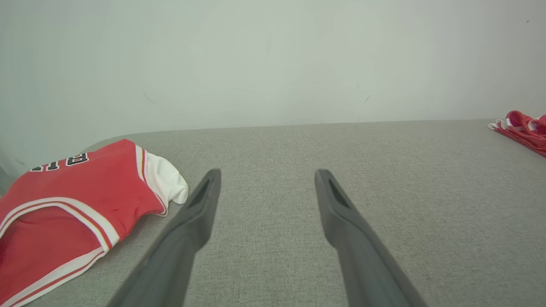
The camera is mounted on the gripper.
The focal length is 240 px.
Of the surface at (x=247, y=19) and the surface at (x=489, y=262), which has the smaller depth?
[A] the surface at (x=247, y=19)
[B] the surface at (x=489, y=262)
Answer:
B
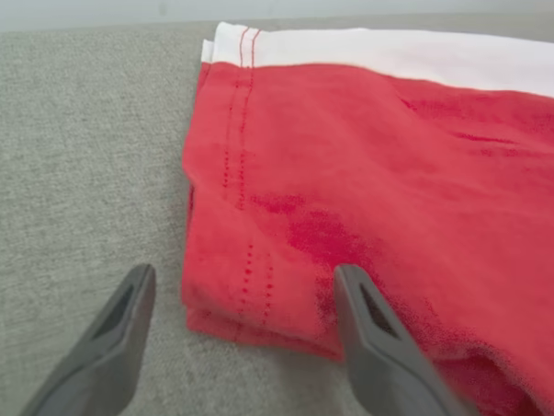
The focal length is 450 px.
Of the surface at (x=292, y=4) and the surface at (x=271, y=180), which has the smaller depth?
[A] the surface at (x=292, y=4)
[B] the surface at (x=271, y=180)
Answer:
B
